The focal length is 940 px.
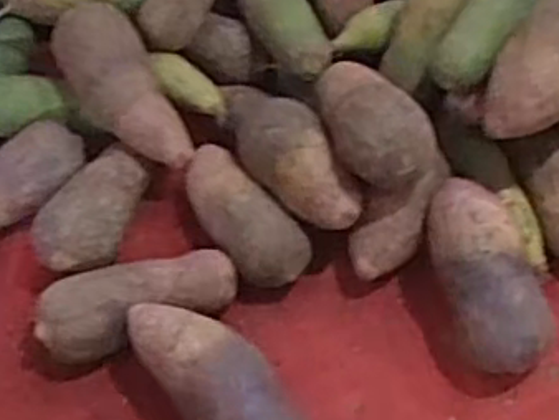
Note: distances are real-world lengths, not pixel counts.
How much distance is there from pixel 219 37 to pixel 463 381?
0.393 metres

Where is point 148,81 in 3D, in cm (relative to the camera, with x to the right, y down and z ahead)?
(-11.9, -11.6, 84.0)

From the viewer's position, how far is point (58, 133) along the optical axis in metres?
0.836

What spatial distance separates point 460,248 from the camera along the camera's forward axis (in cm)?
75.0

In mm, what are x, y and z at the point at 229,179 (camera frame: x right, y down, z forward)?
(-44, -27, 818)

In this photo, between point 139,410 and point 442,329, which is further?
point 442,329

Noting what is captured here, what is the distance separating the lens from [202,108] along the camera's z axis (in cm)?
88.8

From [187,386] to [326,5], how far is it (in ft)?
1.278

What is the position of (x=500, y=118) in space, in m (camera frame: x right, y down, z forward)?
(0.174, -0.073, 0.751)

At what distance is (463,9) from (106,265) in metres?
0.373

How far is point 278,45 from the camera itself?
0.848 m

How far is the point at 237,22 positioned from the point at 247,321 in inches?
11.69

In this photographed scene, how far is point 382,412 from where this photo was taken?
76.3cm

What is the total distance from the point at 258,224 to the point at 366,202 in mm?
92

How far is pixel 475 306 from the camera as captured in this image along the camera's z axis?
29.94 inches

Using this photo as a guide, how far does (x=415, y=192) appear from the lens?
2.569 ft

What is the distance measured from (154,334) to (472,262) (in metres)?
0.253

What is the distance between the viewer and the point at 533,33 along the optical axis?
2.438 feet

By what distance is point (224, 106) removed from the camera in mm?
885

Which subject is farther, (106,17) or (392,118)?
(106,17)
